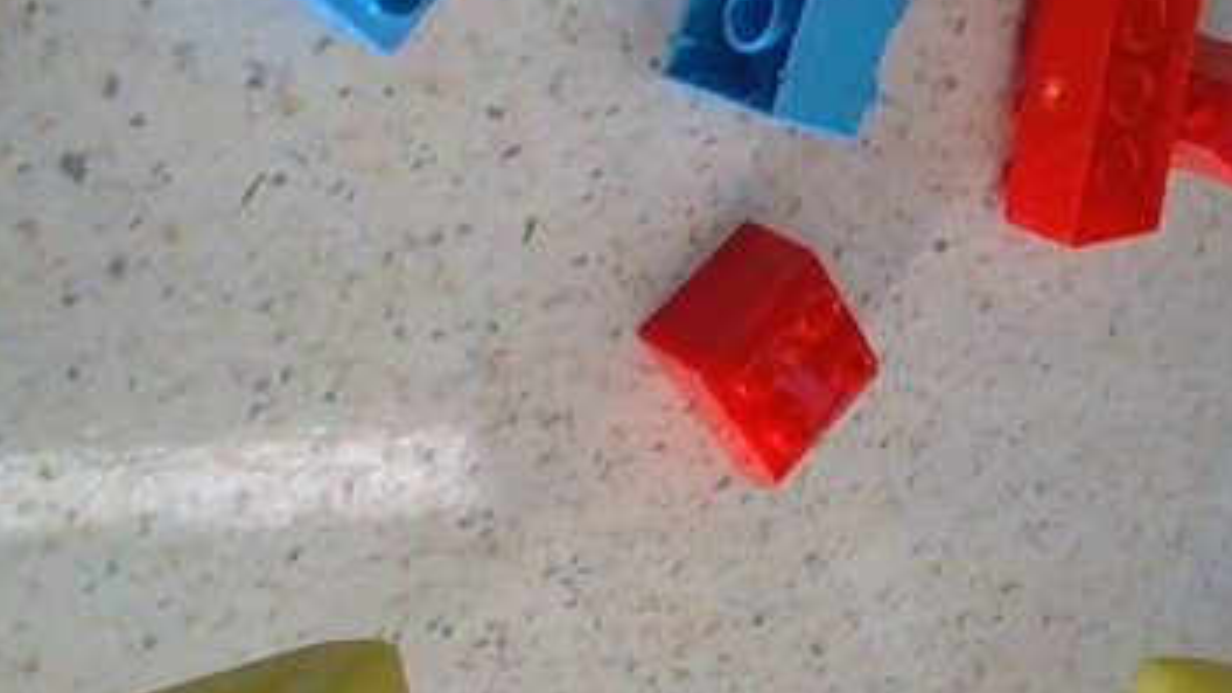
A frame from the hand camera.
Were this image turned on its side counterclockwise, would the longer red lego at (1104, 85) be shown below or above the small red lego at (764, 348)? Above.
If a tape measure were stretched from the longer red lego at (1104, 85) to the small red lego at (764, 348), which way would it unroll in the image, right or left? Left.
